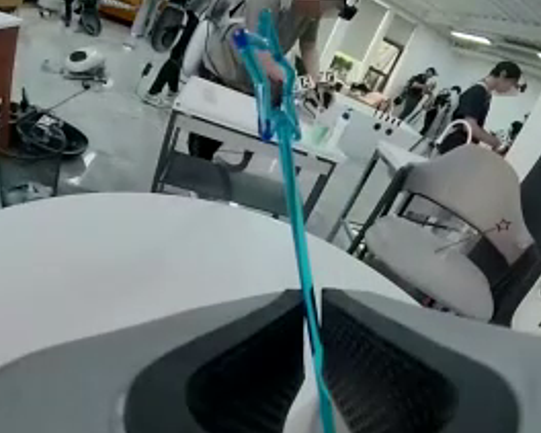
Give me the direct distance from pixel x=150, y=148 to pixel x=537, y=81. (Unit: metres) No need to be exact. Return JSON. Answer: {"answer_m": 5.1}
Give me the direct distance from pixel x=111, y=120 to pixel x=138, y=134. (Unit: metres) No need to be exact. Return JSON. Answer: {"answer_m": 0.3}
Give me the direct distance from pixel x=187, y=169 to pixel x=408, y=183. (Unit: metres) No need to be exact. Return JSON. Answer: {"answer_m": 1.0}
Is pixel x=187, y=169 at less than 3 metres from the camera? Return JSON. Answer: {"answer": true}
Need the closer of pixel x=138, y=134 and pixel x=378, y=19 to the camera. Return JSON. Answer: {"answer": "pixel x=138, y=134"}
